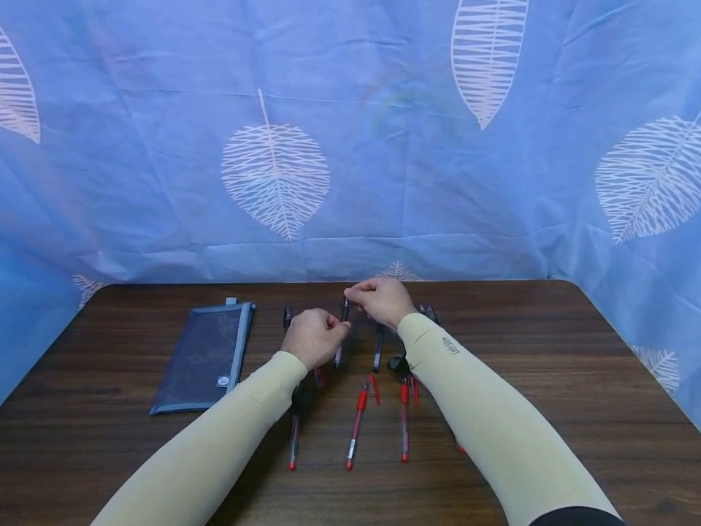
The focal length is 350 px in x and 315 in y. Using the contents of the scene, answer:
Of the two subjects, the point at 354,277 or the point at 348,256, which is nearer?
the point at 348,256

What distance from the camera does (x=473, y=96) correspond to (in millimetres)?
445

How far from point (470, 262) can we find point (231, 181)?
47.0 cm

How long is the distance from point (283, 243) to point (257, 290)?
0.531 ft

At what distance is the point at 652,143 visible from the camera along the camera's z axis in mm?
529

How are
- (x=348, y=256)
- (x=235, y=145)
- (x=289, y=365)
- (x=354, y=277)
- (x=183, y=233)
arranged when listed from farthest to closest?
(x=354, y=277)
(x=348, y=256)
(x=183, y=233)
(x=235, y=145)
(x=289, y=365)

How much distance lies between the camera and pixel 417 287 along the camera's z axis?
2.365 ft

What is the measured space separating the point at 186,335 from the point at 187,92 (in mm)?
422

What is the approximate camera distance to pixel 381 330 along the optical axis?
635 millimetres

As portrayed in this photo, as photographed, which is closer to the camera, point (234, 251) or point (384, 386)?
point (384, 386)

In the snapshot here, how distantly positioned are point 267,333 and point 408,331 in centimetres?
28.3

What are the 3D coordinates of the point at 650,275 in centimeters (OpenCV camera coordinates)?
(46.8, 2.2, 55.9)

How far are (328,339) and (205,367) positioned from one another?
8.69 inches

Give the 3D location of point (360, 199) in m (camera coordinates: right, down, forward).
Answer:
(0.016, -0.119, 0.584)

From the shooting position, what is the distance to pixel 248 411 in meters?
0.378

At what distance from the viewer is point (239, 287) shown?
0.741m

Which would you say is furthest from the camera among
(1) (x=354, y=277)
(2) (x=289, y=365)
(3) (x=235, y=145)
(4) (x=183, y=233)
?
(1) (x=354, y=277)

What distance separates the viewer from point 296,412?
49.5cm

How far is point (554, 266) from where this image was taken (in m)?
0.743

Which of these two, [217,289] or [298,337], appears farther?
[217,289]

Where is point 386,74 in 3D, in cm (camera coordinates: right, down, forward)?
(4.6, -26.8, 45.0)

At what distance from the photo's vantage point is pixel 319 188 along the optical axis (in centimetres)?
56.1

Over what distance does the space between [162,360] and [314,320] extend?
28.9 cm
